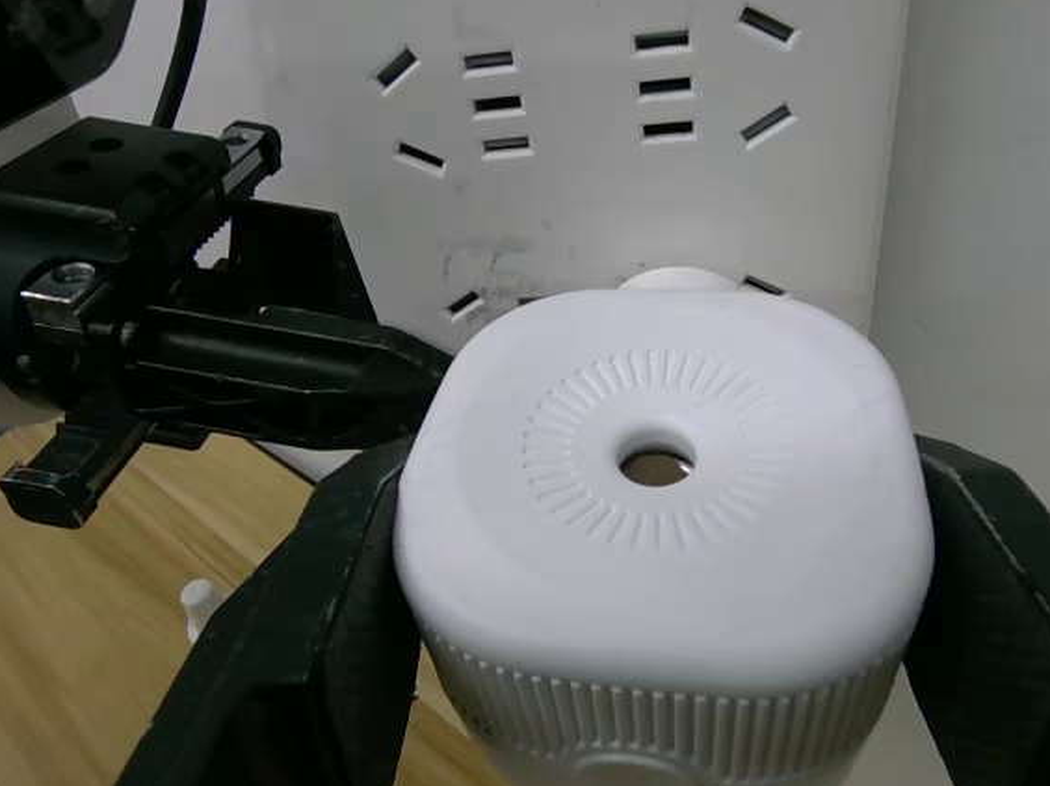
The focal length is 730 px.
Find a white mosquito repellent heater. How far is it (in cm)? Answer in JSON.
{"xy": [666, 532], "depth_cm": 7.2}
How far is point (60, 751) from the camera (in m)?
0.350
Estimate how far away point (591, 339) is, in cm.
9.3
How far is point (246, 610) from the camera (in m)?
0.063
